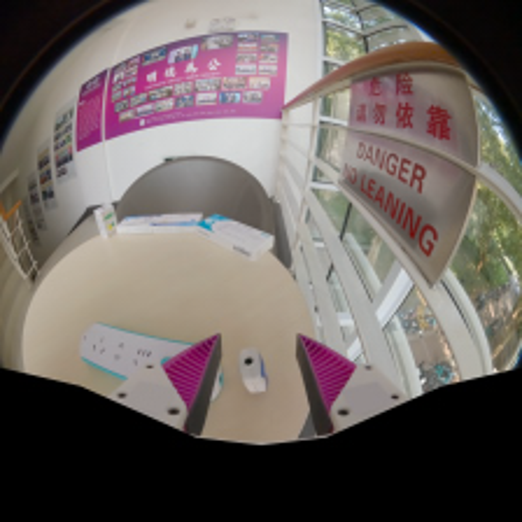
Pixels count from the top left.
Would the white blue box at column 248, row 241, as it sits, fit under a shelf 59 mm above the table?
yep
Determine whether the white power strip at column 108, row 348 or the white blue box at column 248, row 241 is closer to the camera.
the white power strip
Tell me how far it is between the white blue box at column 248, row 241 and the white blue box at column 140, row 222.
about 279 mm
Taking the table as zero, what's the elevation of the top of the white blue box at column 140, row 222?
about 17 mm
